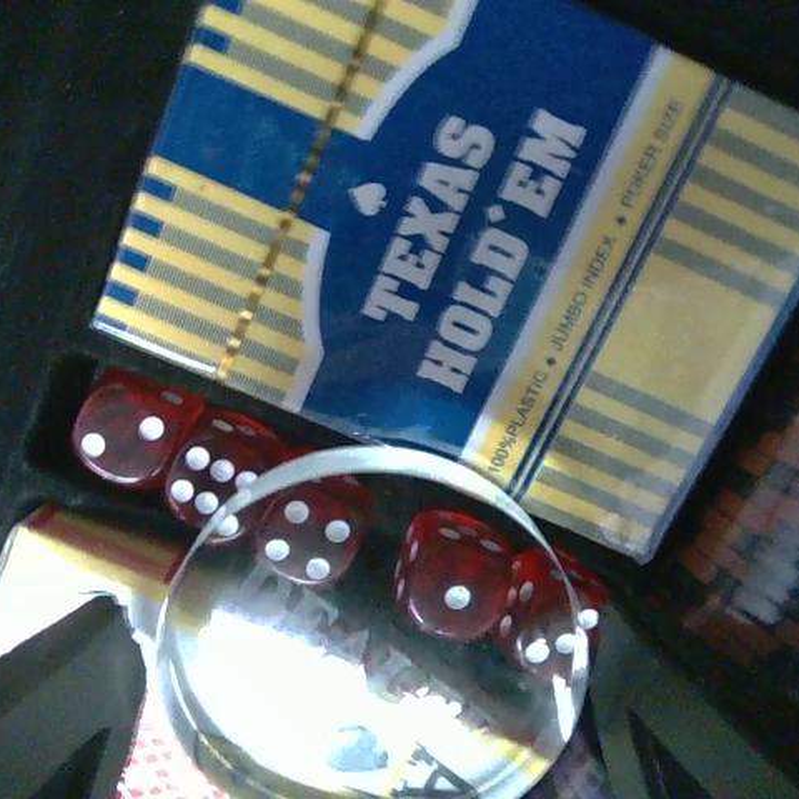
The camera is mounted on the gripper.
<question>For a viewer looking at a mirror reflection of this photo, which item sits on the left-hand side, the lid or the red die at x=451, y=573?</question>
<answer>the red die</answer>
<question>Suppose the red die at x=451, y=573 stays put and the lid is blown away from it. Would the lid drift to the right in the photo?</question>
<answer>no</answer>
